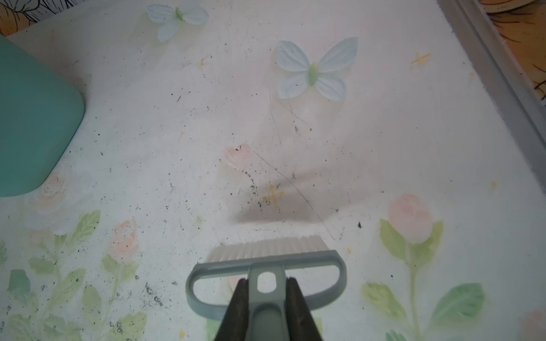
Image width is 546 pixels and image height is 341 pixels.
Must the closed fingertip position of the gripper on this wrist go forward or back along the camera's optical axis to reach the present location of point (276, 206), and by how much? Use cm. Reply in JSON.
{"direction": "forward", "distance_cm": 12.5}

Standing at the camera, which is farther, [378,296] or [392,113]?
[392,113]

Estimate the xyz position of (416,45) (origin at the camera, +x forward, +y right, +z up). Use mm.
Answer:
(229, 178, 151)

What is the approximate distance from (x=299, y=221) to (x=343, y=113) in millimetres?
130

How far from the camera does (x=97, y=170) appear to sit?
10.68 inches

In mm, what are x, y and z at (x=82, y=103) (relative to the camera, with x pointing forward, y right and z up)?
(294, -284, 112)

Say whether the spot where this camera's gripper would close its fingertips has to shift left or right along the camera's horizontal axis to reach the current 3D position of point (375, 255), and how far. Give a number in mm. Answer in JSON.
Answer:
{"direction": "right", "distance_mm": 110}

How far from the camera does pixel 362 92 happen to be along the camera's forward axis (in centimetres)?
22.8

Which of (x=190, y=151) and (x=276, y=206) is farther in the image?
(x=190, y=151)

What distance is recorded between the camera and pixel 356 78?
0.233 meters

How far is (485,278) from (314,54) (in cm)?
28.5

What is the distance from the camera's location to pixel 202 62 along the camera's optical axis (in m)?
0.278

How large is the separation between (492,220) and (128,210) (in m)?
0.403

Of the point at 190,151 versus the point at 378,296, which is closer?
the point at 378,296

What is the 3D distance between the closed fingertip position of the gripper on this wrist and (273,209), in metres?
0.126

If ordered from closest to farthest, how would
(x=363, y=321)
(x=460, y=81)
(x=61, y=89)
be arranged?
(x=363, y=321)
(x=460, y=81)
(x=61, y=89)

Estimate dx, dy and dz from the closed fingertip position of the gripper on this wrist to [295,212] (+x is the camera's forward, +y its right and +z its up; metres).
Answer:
(0.120, 0.033, 0.016)

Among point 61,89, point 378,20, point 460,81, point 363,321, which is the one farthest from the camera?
point 61,89

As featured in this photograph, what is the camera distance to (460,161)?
19.7 cm

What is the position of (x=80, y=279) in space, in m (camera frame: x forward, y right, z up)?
(0.243, -0.238, -0.118)

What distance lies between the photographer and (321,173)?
218 millimetres

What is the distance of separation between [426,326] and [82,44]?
0.598 m

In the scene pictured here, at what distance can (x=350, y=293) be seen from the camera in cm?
19.0

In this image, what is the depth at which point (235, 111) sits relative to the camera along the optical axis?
25.2cm

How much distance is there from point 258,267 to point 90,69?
1.357 feet

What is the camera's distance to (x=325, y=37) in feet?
0.825

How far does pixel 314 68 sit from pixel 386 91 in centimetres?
9.0
